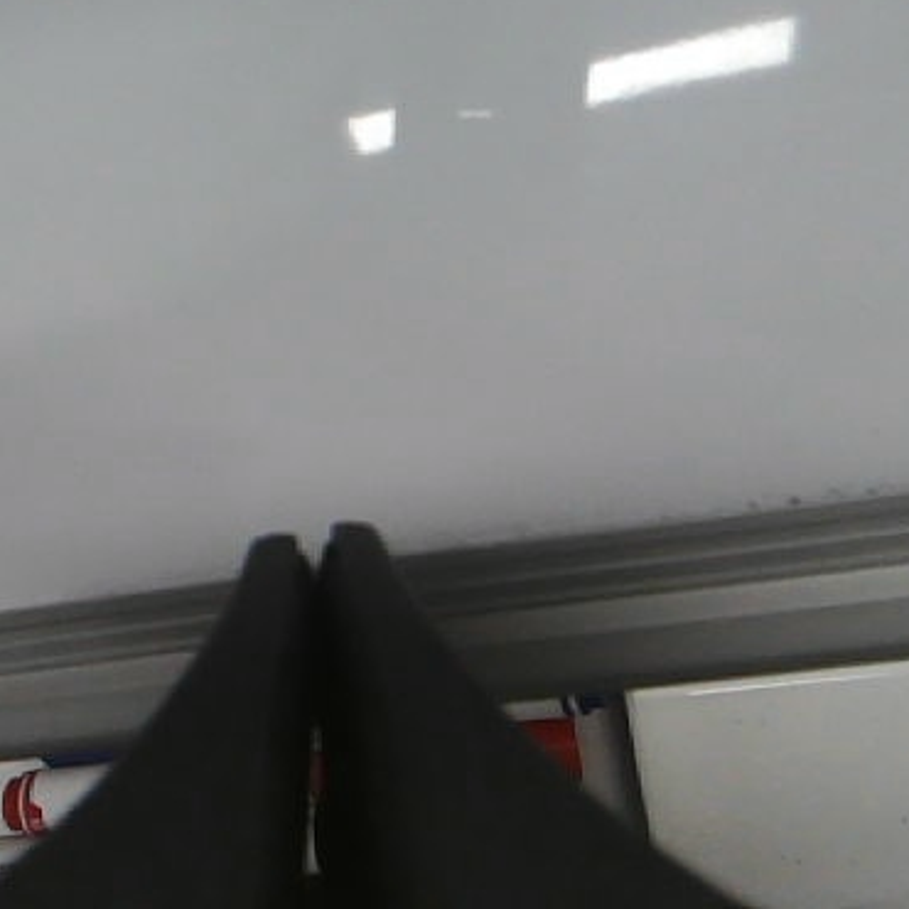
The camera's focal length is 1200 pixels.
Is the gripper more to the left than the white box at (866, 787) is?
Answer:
yes
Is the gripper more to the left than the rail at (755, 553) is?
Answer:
yes
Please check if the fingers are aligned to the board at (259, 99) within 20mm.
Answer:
no
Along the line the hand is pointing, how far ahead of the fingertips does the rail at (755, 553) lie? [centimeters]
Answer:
2.7cm
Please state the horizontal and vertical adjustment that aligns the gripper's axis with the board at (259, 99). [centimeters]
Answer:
left by 0.8cm, up by 4.1cm
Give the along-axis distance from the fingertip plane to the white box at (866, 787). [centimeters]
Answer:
13.8cm
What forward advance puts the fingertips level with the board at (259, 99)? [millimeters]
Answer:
52mm
